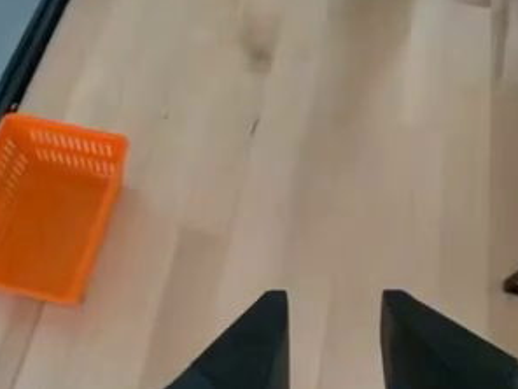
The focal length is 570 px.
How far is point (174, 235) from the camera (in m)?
0.512
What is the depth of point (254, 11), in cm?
64.6
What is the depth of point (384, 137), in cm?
57.8
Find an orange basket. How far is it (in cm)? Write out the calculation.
Location: (23, 233)
Endpoints: (3, 289), (60, 123)
Size in the image = sqrt((60 - 3)^2 + (289 - 123)^2) = 176 px
Physical size ≈ 15.0 cm
Distance = focal length * physical size / size in the image = 570 * 15.0 / 176 = 48.6 cm
